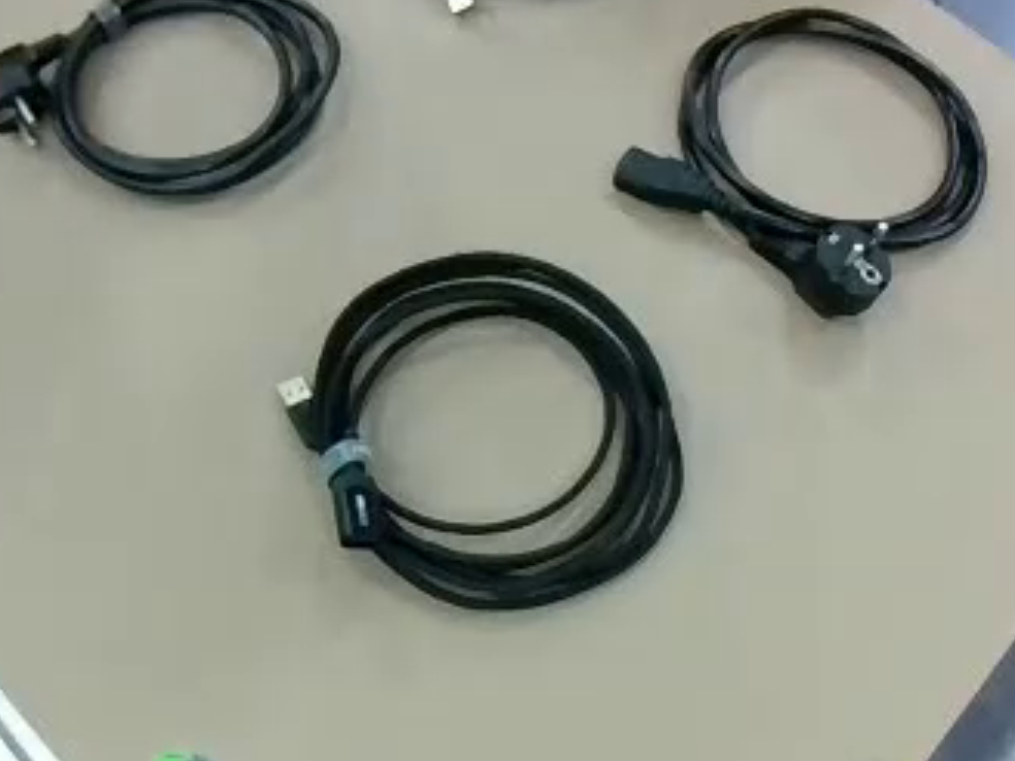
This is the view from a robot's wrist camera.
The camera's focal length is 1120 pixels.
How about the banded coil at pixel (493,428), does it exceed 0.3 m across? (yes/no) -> no
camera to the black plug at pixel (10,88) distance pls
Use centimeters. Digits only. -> 51.4
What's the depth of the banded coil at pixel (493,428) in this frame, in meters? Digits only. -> 0.479
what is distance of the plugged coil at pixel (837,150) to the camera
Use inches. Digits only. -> 21.1
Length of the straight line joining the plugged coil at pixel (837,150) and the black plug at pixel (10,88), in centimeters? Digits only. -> 42.5
